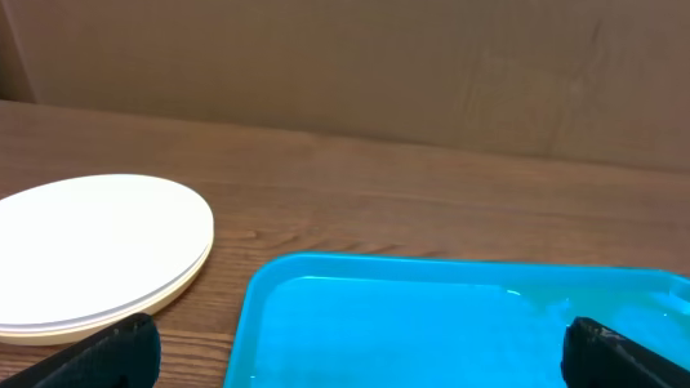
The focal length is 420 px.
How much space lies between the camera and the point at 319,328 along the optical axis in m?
0.30

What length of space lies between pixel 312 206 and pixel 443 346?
20.2 centimetres

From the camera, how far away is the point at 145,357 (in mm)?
92

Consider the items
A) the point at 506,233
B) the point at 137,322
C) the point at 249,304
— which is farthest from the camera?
the point at 506,233

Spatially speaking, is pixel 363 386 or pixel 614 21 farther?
pixel 614 21

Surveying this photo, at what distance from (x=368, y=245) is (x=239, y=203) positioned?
143 millimetres

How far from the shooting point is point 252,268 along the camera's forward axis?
0.35 metres

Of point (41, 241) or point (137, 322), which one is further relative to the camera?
point (41, 241)

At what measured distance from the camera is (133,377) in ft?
0.29

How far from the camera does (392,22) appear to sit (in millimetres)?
526

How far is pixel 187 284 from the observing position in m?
0.31

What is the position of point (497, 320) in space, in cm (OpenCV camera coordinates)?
(11.9, 9.8, 32.1)

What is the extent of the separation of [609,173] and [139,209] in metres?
0.60

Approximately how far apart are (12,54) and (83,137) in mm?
188

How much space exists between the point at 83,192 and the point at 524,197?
0.47 metres

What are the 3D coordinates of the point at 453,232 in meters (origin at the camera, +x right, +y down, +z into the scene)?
(0.111, 0.039, 0.423)

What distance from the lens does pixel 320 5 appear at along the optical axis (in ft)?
1.71

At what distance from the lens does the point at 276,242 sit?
385 millimetres

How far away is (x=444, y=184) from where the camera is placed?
0.51 m

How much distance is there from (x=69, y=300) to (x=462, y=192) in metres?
0.40

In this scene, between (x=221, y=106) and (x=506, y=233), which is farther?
(x=221, y=106)

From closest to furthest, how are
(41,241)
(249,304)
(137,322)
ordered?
(137,322) < (249,304) < (41,241)

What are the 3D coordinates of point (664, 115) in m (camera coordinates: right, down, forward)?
(0.465, -0.114, 0.583)
